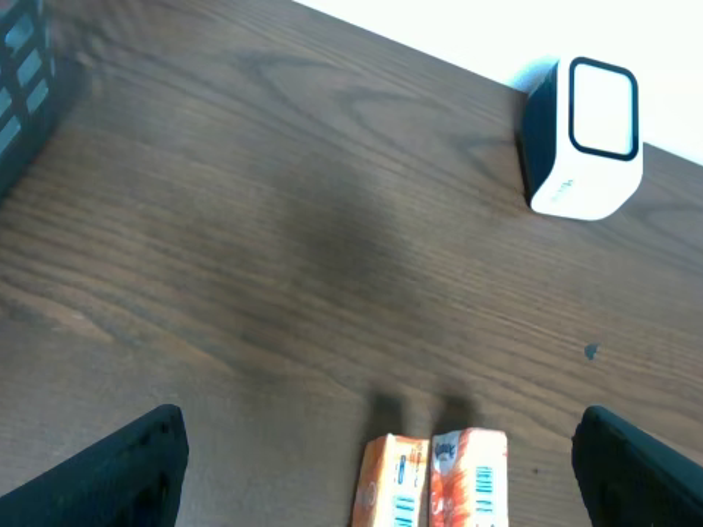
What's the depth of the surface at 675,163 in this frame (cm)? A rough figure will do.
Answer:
It's 51 centimeters away.
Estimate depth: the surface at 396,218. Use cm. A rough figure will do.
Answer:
Depth: 38 centimeters.
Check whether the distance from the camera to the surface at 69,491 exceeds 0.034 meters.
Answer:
yes
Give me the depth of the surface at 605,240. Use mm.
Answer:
429 millimeters.
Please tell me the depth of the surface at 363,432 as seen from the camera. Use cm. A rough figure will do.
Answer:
Roughly 30 centimeters.
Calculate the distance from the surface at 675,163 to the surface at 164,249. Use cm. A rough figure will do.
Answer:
53 centimeters or so.
